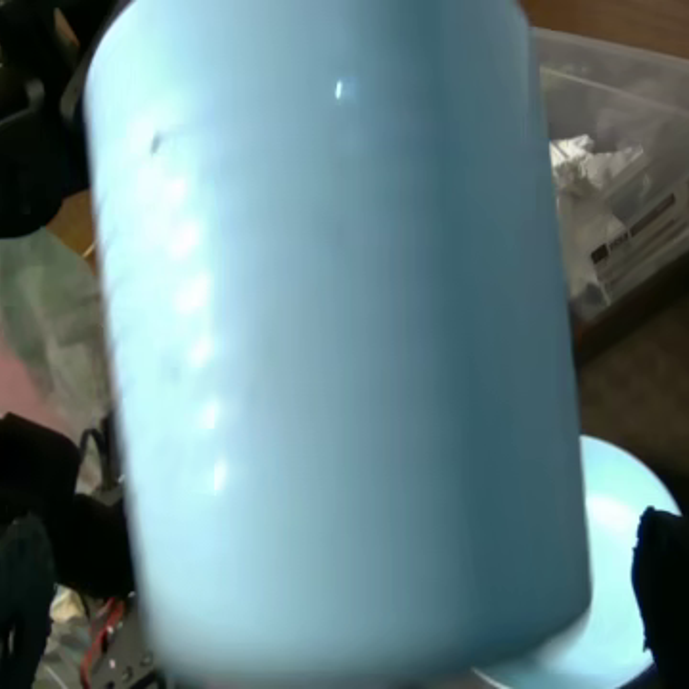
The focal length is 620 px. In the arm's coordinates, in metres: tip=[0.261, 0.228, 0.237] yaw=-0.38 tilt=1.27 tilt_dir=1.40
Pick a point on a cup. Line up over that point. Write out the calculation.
Cup: at (337, 328)
Going straight down, the gripper lands at: (329, 569)
Offset right in the picture ≈ 0.028 m
Offset up in the picture ≈ 0.004 m
Picture right, in the arm's axes = (cos(yaw), sin(yaw)) = (cos(-0.38), sin(-0.38)) = (0.929, -0.371)
Picture up, in the arm's axes = (-sin(yaw), cos(yaw)) = (0.371, 0.929)
Move = offset right × picture right + offset up × picture up = 0.028 × (0.929, -0.371) + 0.004 × (0.371, 0.929) = (0.027, -0.007) m
Goal = tip + move = (0.261, 0.228) + (0.027, -0.007) = (0.288, 0.221) m
Length of the move = √(0.027² + (-0.007)²) = 0.028 m
Lined up already (within 0.02 m)? 0.028 ≥ 0.02, so no
